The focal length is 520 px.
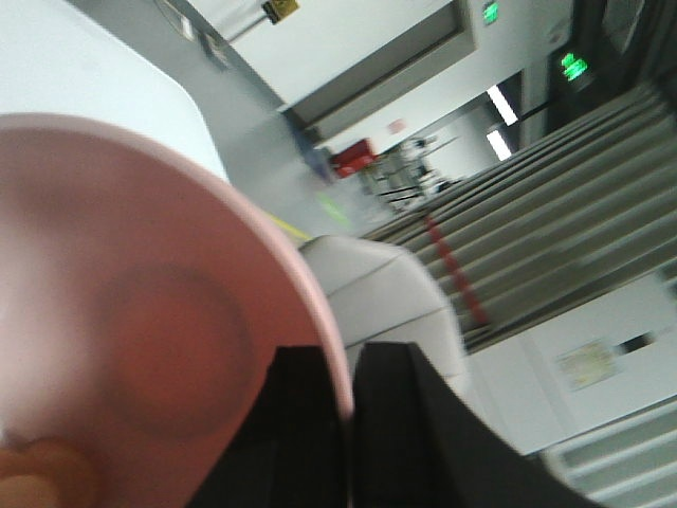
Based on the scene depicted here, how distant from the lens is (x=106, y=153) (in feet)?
0.37

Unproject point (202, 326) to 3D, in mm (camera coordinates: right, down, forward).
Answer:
(-38, 24, 148)

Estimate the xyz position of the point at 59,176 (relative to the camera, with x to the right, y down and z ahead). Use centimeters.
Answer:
(-6.4, -1.5, 12.2)

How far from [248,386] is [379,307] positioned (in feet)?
3.34

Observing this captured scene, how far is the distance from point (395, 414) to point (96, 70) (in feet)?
2.02

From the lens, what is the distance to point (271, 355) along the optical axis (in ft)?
0.46

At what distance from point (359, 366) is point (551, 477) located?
4.1cm

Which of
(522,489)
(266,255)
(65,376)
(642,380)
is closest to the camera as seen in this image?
(522,489)

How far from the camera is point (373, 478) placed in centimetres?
7.5

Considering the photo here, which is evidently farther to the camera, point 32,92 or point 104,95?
point 104,95

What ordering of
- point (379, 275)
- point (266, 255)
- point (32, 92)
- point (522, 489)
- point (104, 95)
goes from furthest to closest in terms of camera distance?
point (379, 275)
point (104, 95)
point (32, 92)
point (266, 255)
point (522, 489)

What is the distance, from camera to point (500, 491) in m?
0.07

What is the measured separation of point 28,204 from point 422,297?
3.553 ft

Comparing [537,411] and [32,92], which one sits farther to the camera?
[537,411]

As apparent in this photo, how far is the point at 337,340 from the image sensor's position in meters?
0.10

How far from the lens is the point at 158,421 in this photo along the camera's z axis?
0.505 ft

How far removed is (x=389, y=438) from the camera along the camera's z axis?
0.08m

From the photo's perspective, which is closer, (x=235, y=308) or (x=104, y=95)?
(x=235, y=308)

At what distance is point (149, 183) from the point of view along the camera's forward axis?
0.396 feet

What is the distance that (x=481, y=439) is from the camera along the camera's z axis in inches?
3.10

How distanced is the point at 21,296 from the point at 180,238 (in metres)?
0.05

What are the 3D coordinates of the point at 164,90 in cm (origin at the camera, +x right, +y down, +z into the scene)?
(-24.4, -21.5, 74.7)

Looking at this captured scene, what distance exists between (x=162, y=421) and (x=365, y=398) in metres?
0.09
